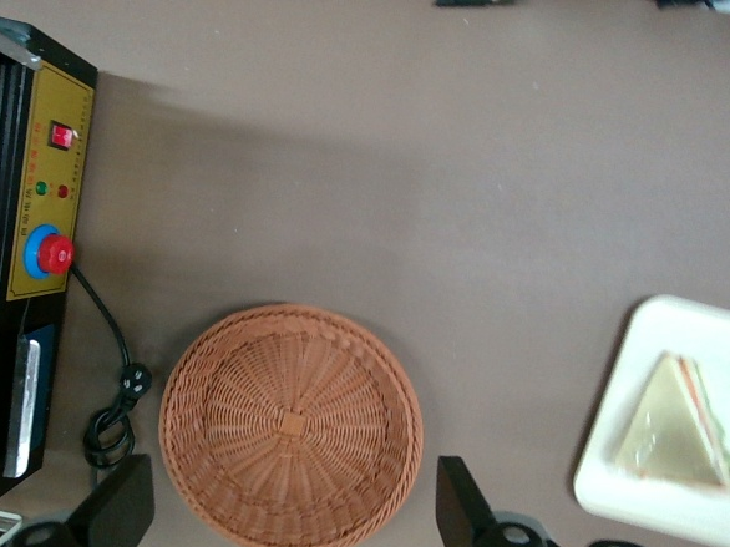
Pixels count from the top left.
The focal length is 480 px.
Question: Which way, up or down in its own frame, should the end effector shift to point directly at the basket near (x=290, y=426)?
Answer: Move the gripper down.

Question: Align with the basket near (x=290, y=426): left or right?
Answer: Pretty sure it's left.

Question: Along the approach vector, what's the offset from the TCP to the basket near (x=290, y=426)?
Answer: 0.387 meters more.

